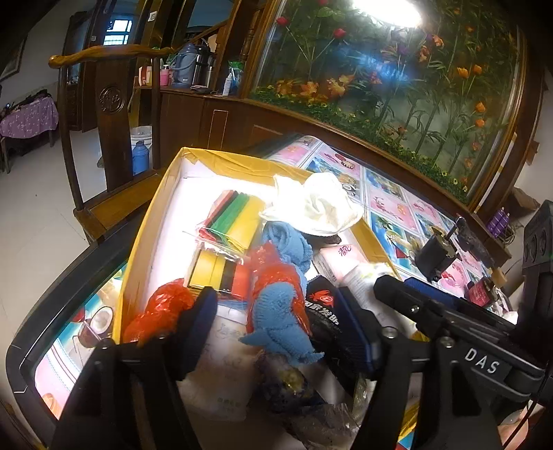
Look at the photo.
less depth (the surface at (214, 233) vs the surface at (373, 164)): the surface at (214, 233)
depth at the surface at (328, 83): 104.9 centimetres
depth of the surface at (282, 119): 122.0 centimetres
